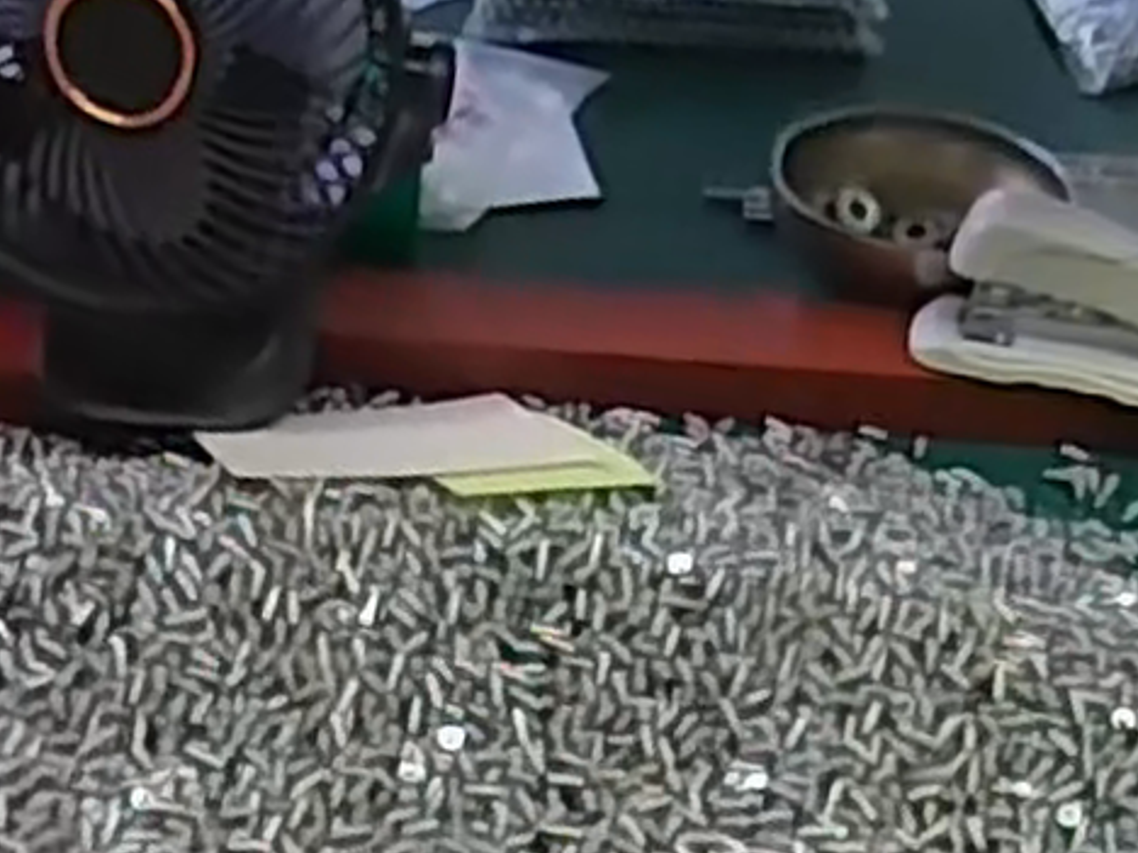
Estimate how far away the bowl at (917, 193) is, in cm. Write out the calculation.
Edge pixels: (771, 196), (1070, 196)
Actual span: about 11.1 cm
Span in the image = 1070 - 771 = 299 px
Focal length: about 1820 px
Distance = focal length * actual span / span in the image = 1820 * 11.1 / 299 = 67.6 cm
